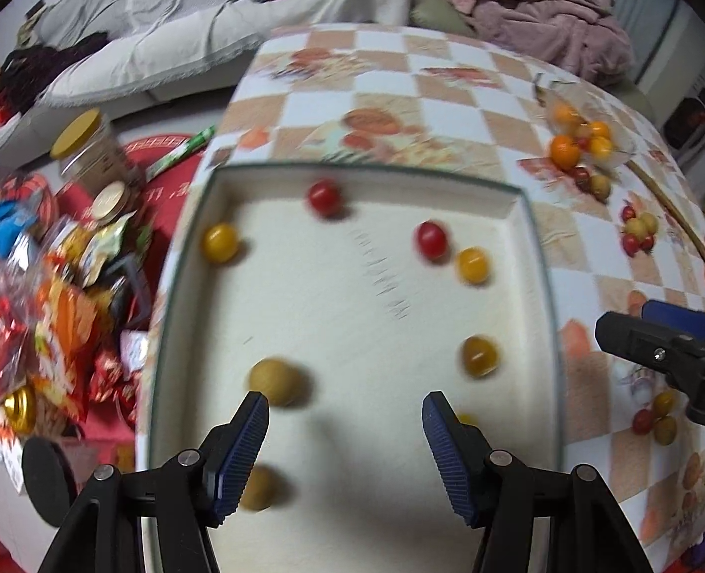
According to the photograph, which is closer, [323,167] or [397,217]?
[323,167]

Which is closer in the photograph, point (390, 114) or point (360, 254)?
point (360, 254)

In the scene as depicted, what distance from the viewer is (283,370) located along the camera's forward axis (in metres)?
0.138

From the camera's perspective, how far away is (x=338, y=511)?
12.8 centimetres

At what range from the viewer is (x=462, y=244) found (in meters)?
0.196

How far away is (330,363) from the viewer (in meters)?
0.160

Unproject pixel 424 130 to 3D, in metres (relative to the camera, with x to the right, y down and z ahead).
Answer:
(0.065, -0.142, 0.248)

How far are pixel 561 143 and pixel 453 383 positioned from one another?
254mm

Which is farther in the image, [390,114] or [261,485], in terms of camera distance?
[390,114]

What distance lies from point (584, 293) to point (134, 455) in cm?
50.1

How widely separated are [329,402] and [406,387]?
0.042 meters

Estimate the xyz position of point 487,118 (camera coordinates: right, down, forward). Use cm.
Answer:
(14.0, -17.8, 26.6)

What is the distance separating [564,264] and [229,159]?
0.923 ft

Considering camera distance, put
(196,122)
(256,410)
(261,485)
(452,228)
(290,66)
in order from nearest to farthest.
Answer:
1. (256,410)
2. (261,485)
3. (452,228)
4. (290,66)
5. (196,122)

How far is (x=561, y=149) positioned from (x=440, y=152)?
12.8 cm

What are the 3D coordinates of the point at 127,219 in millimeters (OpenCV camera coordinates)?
(-305, -101, 333)

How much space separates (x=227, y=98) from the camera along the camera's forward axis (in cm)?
109.0

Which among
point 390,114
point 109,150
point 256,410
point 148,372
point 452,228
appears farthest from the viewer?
point 109,150

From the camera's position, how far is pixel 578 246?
0.679ft

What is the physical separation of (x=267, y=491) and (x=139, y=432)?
98 millimetres

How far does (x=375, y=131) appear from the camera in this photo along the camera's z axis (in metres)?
0.244

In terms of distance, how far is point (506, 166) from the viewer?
23.6 centimetres

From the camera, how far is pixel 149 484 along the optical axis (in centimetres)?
5.7
